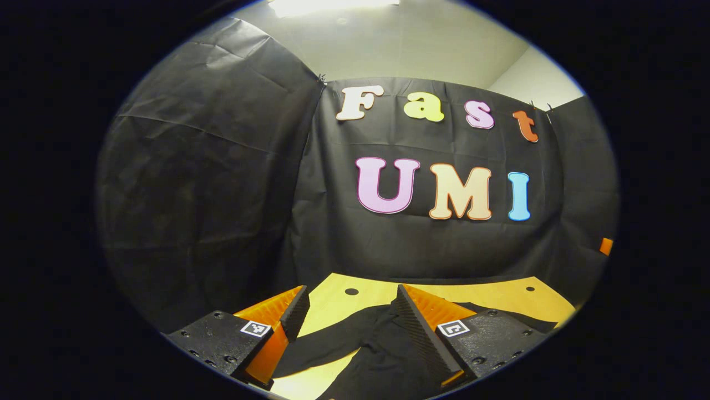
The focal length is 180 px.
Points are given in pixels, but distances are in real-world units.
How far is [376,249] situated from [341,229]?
20.4 cm

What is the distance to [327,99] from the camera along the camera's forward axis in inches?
39.65

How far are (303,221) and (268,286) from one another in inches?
18.01

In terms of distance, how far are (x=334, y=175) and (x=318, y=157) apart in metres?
0.181

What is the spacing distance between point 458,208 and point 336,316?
0.717 m

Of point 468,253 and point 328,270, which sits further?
point 328,270

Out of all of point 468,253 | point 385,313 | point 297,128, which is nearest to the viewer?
point 385,313

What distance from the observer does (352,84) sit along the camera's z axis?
1.004 m

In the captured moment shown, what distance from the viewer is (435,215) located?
750mm

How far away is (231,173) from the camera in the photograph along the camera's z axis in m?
0.489

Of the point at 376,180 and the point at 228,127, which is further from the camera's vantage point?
the point at 376,180

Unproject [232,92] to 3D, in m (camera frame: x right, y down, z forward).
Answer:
(-0.444, -0.449, 0.395)

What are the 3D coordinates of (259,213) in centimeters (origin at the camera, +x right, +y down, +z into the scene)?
(-39.3, 5.5, 64.8)

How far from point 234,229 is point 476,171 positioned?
1.088 metres

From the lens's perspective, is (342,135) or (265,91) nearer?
(265,91)

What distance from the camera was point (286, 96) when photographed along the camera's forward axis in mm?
715

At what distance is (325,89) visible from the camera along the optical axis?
1.036 meters

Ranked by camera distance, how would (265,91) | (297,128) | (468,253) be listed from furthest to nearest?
(297,128) > (468,253) > (265,91)

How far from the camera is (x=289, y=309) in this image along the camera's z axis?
0.288ft

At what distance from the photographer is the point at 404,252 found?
759mm

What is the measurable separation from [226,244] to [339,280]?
1.477 feet

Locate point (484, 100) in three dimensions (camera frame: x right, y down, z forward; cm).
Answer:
(86.5, -76.4, 73.7)

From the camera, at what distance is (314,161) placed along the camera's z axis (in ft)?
3.155
